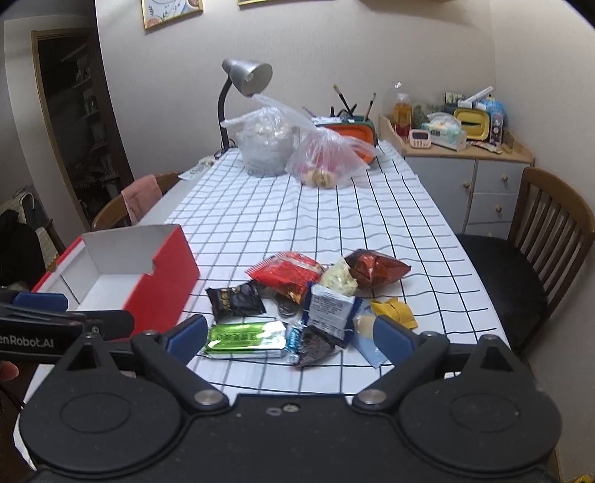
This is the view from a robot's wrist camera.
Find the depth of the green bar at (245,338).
I'd say 0.337 metres.
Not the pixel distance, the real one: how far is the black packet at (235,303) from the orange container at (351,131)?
About 0.572 metres apart.
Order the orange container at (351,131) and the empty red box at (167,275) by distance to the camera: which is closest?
The nearer one is the empty red box.
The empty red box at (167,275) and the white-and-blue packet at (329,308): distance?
Best guess: 0.238 metres.
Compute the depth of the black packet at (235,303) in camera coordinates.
0.384 metres.
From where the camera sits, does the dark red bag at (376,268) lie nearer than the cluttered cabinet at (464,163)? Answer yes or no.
yes
